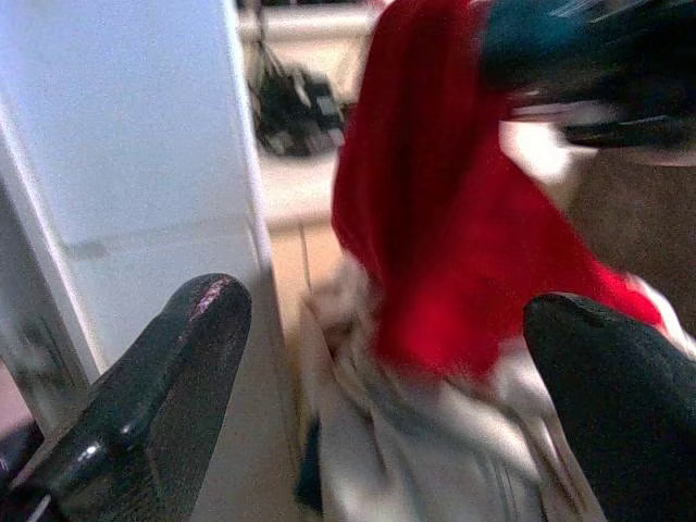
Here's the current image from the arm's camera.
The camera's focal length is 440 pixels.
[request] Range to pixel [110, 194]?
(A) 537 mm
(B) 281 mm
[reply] B
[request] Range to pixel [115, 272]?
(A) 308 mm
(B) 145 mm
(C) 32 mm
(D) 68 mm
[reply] A
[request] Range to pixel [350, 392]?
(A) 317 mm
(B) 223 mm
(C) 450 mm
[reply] A
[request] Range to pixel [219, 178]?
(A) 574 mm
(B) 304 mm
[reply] B
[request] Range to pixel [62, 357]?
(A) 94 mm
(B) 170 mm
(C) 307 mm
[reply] C
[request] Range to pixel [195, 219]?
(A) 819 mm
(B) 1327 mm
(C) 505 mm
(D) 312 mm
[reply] D
